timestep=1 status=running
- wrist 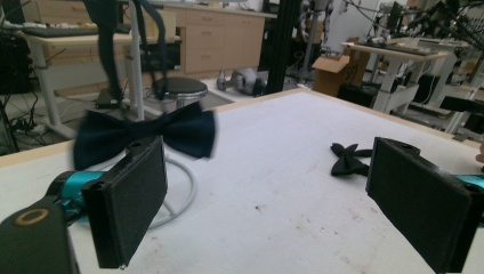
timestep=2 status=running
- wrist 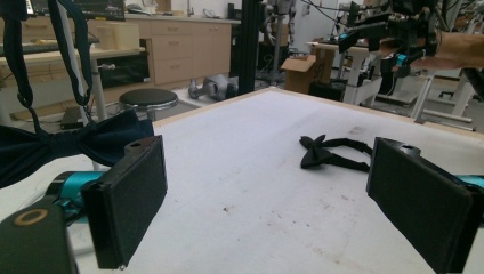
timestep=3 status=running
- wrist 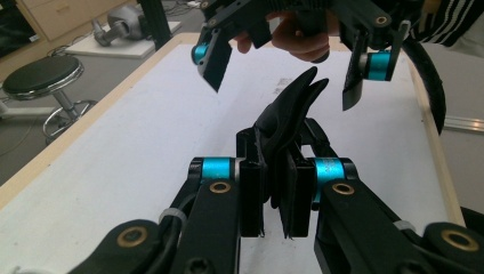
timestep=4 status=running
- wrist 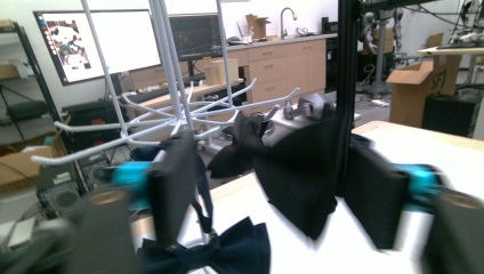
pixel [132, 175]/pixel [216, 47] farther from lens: pixel [216, 47]
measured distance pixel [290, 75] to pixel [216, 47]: 1.5 meters
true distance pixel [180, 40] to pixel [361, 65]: 2.7 meters
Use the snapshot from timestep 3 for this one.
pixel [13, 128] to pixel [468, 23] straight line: 2.1 meters
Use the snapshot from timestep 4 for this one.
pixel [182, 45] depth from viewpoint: 1.8 meters
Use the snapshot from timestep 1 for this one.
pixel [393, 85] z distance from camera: 2.1 meters
